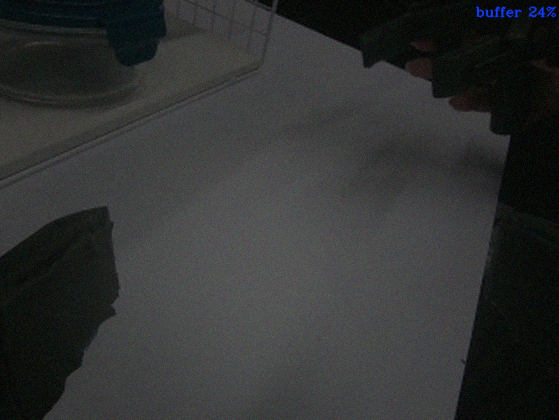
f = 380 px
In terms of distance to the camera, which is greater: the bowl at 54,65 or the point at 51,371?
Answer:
bowl at 54,65
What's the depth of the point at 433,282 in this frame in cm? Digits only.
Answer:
24.7
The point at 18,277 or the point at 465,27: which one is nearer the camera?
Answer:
point at 18,277
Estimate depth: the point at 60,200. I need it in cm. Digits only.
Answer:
22.0
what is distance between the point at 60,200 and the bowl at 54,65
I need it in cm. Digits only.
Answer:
9.8
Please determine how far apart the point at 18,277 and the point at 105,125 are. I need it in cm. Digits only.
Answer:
23.1
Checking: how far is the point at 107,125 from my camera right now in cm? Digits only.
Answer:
26.5
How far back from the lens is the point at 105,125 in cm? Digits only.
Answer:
26.4
